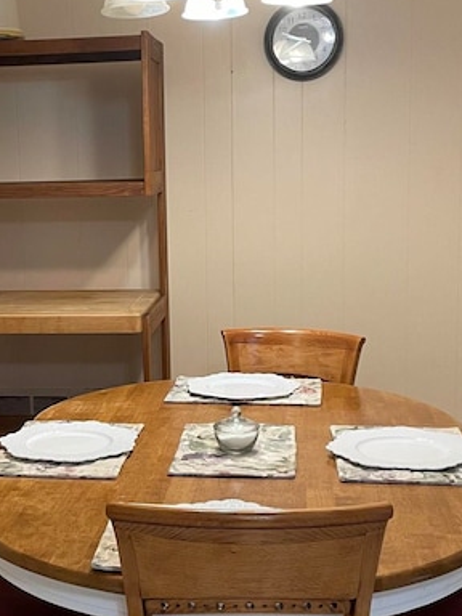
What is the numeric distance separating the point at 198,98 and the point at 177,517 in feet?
8.00

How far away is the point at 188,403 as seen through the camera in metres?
2.66

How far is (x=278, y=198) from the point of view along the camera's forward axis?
3693 mm

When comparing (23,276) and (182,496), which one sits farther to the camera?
(23,276)

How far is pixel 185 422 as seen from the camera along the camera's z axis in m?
2.49

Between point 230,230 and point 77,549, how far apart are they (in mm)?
2125

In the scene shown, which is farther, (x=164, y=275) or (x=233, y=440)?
(x=164, y=275)

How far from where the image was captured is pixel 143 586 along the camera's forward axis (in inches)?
59.0

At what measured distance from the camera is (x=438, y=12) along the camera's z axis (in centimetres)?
360

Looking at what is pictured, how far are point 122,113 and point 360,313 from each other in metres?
1.14

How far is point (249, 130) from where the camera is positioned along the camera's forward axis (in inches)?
144

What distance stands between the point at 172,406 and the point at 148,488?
644 millimetres

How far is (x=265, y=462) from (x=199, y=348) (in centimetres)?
166

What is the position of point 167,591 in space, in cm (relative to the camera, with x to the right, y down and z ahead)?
(-10, 43, 150)

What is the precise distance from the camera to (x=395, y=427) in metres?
2.41

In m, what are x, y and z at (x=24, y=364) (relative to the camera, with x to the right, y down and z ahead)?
(-0.79, 0.22, 3.79)

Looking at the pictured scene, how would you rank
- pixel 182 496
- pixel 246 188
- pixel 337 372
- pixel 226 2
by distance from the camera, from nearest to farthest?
pixel 182 496 < pixel 226 2 < pixel 337 372 < pixel 246 188

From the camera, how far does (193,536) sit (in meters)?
1.46

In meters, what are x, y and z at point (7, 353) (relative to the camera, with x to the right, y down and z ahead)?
(-0.86, 0.18, 3.79)

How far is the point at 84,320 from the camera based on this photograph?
3.18 metres

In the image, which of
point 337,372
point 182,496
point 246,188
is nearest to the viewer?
point 182,496

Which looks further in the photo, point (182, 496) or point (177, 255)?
point (177, 255)

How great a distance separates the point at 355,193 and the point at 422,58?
1.70ft
